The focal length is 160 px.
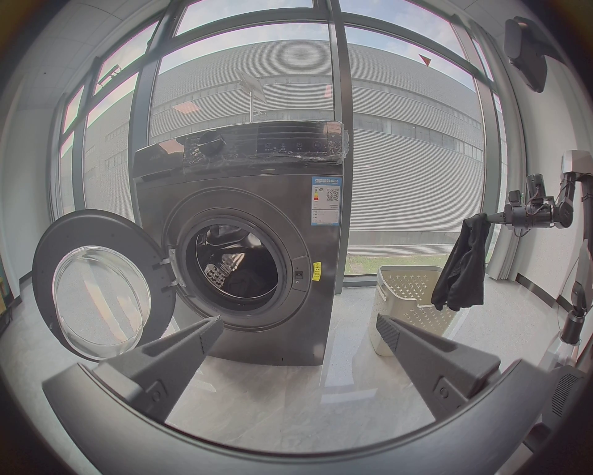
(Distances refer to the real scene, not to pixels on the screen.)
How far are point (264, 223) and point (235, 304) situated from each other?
1.066 feet

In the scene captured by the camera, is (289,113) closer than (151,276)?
No

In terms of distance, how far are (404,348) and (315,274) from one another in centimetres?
35.1

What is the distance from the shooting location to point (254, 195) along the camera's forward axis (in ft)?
1.167

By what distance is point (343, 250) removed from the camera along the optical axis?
3.119ft

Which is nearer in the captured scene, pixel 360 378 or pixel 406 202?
pixel 360 378

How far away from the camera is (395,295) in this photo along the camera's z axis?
0.480 metres

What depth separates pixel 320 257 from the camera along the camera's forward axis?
15.63 inches

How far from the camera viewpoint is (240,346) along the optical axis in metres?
0.519

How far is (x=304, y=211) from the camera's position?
363mm

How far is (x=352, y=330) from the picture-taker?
74.6 centimetres

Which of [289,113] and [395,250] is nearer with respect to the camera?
[289,113]

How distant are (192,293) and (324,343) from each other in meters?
0.486

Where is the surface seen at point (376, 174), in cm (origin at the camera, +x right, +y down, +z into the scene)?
(49.9, -38.4, 88.6)

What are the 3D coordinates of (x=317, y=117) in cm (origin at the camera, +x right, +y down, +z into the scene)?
(13.2, -70.4, 80.9)

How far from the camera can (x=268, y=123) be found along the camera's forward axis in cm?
30.8

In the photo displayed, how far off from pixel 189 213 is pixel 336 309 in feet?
2.955
